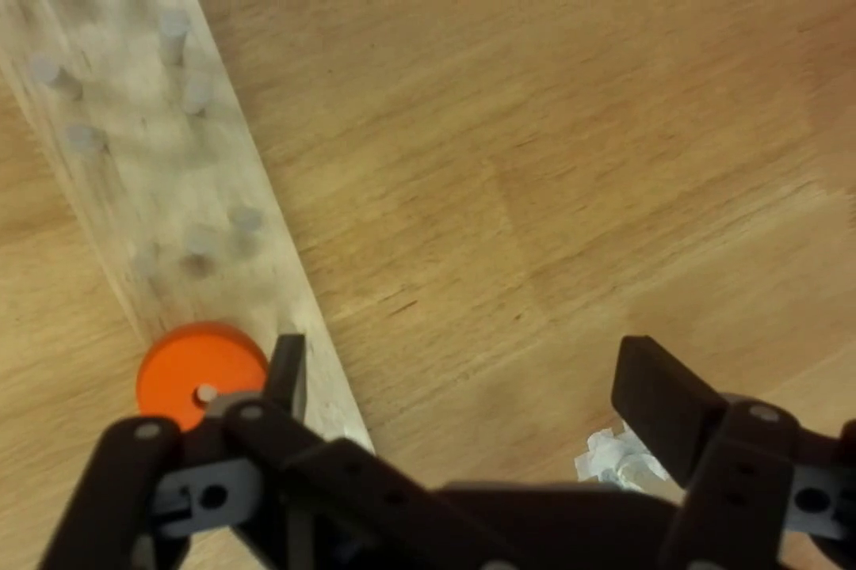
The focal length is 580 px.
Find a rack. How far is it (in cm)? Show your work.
Pixel: (158, 187)
Endpoints: (98, 261), (267, 175)
Size in the image = sqrt((267 - 98)^2 + (261 - 175)^2) = 190 px
Actual size ≈ 5.5 cm
Distance = focal length * actual size / size in the image = 580 * 5.5 / 190 = 16.8 cm
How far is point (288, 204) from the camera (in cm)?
18.8
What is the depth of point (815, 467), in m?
0.111
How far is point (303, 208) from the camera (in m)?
0.190
